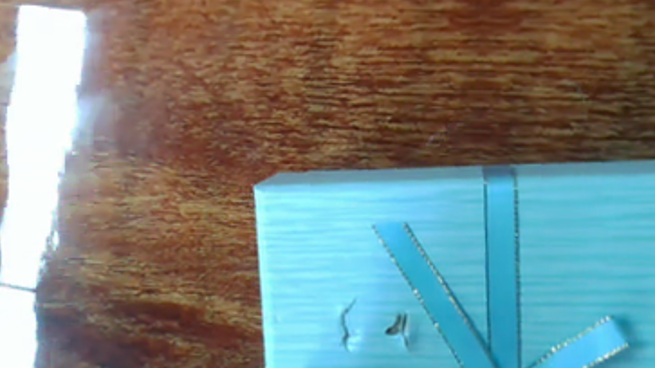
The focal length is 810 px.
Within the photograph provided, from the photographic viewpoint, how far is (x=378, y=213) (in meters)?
0.237

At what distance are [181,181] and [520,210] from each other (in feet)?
0.530

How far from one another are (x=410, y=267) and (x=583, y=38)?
5.08 inches

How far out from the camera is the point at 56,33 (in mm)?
349

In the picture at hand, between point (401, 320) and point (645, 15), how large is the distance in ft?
0.506

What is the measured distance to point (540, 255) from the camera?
0.782ft

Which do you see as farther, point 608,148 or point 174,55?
point 174,55

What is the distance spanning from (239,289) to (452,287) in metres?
0.133

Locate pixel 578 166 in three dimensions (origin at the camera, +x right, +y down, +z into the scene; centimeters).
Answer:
(8.4, -0.6, 27.6)

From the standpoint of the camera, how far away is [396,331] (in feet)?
0.786

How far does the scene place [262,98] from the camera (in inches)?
13.22

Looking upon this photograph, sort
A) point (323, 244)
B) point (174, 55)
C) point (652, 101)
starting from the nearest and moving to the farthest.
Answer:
1. point (323, 244)
2. point (652, 101)
3. point (174, 55)

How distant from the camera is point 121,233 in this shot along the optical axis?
1.164ft

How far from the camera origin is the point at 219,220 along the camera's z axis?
346 mm

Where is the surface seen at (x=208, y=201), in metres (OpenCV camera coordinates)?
(-0.051, 0.007, 0.346)

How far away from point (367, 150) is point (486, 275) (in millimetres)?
104

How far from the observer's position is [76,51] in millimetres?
349

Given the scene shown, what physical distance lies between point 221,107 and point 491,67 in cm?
11.1

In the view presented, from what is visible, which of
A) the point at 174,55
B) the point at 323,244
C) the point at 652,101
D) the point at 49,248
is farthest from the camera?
the point at 49,248

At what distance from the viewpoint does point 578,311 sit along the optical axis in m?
0.240

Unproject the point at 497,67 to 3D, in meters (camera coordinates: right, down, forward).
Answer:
(0.066, -0.045, 0.317)

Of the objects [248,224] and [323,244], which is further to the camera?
[248,224]
